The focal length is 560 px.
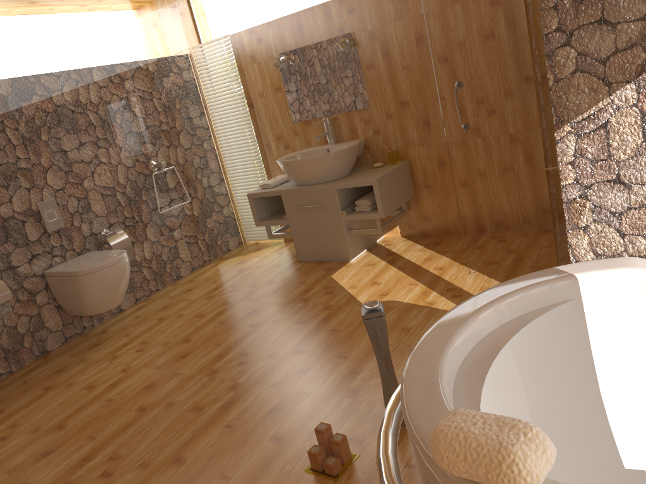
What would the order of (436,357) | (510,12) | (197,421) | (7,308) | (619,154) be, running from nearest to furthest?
1. (436,357)
2. (619,154)
3. (197,421)
4. (510,12)
5. (7,308)

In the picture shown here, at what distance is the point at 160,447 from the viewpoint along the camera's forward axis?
7.49 ft

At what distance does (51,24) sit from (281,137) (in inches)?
69.9

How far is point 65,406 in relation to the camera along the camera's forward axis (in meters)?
2.85

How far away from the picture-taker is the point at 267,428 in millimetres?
2229

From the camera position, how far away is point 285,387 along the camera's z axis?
2501 mm

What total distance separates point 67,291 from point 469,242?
248 cm

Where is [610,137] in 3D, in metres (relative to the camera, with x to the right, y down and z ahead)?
(1.09, -0.39, 2.11)

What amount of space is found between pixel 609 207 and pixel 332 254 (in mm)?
2118

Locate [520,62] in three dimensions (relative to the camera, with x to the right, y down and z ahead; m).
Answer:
(1.06, -0.96, 2.99)

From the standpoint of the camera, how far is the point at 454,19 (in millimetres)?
2834

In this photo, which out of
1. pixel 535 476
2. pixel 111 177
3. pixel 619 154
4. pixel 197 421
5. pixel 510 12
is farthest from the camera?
pixel 111 177

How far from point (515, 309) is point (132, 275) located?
342 centimetres

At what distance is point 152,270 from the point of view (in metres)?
4.30

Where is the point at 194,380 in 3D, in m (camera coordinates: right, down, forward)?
(-0.64, 0.69, 2.78)

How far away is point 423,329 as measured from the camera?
2.72 meters

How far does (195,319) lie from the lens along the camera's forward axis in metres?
3.59

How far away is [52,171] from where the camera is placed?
12.1 feet

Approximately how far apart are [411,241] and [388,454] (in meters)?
3.11

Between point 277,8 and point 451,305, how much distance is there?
2.72 m

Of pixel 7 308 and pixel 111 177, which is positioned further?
pixel 111 177

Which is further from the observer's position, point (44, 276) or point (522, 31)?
point (44, 276)

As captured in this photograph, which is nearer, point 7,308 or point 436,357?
point 436,357
